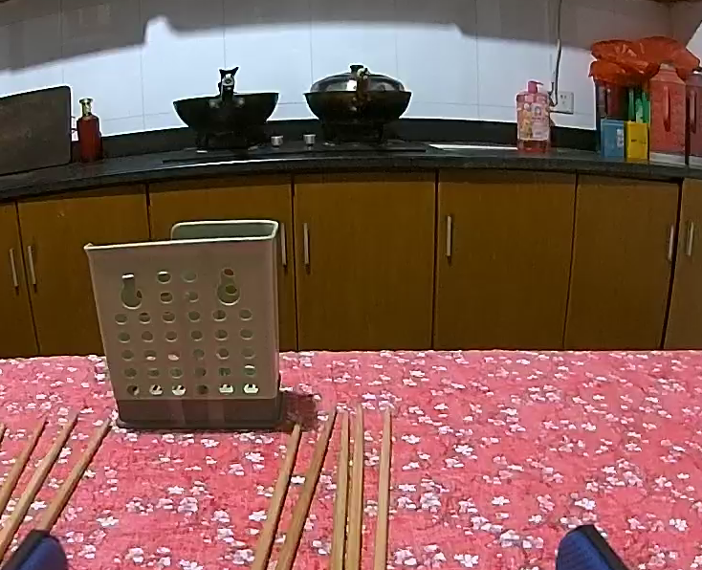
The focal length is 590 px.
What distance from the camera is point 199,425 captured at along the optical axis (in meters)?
0.42

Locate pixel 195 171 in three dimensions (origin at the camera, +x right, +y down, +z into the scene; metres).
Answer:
(-0.390, -0.296, 1.447)

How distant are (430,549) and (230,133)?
5.027 ft

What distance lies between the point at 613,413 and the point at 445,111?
5.771ft

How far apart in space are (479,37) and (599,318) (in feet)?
3.54

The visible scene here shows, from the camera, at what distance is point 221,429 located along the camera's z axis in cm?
41.7

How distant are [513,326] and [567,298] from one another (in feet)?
0.62

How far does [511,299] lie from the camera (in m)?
1.64

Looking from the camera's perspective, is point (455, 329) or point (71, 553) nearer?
point (71, 553)

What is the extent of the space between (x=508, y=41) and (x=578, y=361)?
1.78 meters

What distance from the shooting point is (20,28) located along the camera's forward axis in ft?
5.84

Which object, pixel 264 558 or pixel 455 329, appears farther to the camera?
pixel 455 329

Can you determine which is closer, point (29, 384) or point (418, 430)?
point (418, 430)

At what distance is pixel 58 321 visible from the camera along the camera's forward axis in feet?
4.93

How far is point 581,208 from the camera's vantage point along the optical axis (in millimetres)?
1595

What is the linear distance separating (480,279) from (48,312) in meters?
1.21

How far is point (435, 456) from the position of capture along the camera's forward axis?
1.259ft

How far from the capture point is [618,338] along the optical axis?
5.623ft

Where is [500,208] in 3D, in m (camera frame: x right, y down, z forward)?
(0.408, -0.214, 1.570)

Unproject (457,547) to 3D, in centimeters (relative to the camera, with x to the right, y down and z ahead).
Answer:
(5.9, 13.9, 29.0)

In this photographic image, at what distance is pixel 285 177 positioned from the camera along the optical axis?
1.49m

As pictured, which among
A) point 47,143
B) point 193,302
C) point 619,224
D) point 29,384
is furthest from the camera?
point 47,143

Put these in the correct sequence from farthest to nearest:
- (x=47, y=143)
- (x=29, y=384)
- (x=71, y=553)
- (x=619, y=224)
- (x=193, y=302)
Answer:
(x=47, y=143), (x=619, y=224), (x=29, y=384), (x=193, y=302), (x=71, y=553)
